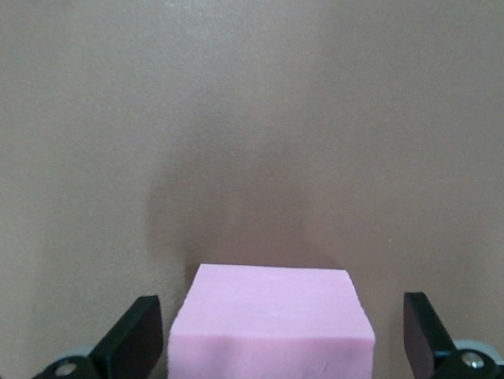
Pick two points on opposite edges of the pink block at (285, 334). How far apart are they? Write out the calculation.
Physical size ~ 5.7 cm
Opposite edges: (170, 334), (373, 334)
Size in pixels = 373 - 170 = 203 px
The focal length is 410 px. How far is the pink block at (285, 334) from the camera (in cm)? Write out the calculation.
Depth = focal length * physical size / size in pixels = 410 * 5.7 / 203 = 11.5 cm
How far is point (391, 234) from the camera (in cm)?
18.1
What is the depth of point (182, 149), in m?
0.169
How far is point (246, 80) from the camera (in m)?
0.170
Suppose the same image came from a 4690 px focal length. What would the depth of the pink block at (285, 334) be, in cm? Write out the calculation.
Depth = focal length * physical size / size in pixels = 4690 * 5.7 / 203 = 131.7 cm
